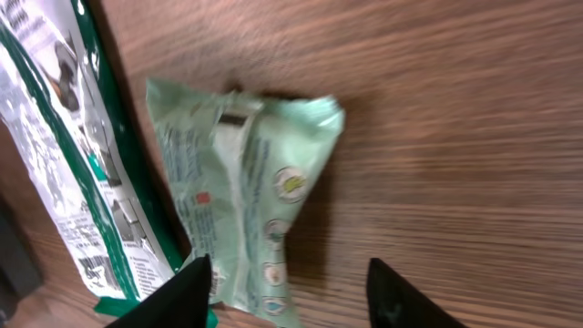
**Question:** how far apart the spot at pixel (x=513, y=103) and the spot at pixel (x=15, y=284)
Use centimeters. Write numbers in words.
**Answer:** Fifty centimetres

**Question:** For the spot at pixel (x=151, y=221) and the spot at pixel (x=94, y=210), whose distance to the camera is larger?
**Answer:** The spot at pixel (x=94, y=210)

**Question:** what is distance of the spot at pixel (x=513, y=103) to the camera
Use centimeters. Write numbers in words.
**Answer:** Nine centimetres

